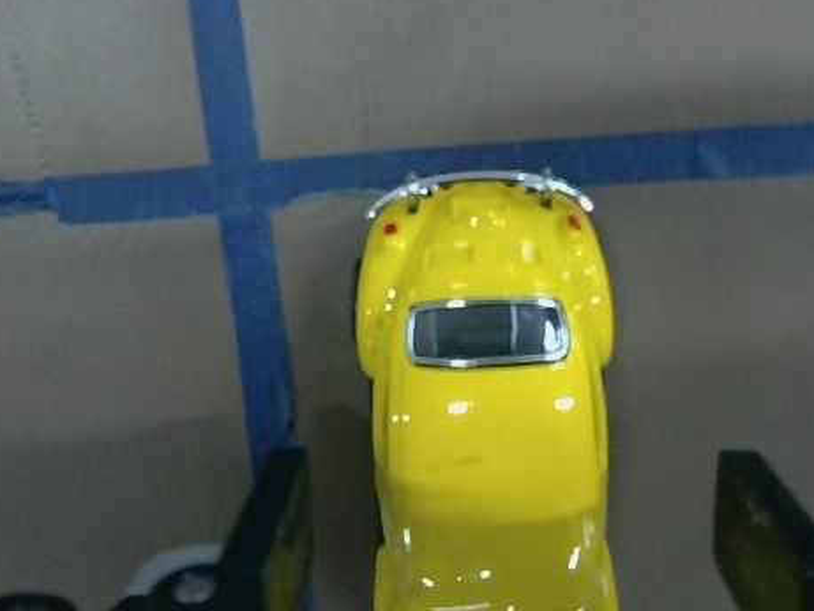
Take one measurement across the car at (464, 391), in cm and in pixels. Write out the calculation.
True size ≈ 4.0 cm
Edges: (374, 393), (605, 390)
Apparent size = √((605 - 374)² + (393 - 390)²) = 231 px
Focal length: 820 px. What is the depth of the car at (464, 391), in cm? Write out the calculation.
Distance from the camera = focal length · true size / apparent size = 820 · 4.0 / 231 = 14.2 cm
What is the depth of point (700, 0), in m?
0.157
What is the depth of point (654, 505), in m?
0.175
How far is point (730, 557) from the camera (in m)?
0.143
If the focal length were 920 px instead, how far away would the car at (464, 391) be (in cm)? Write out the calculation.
Distance from the camera = focal length · true size / apparent size = 920 · 4.0 / 231 = 15.9 cm
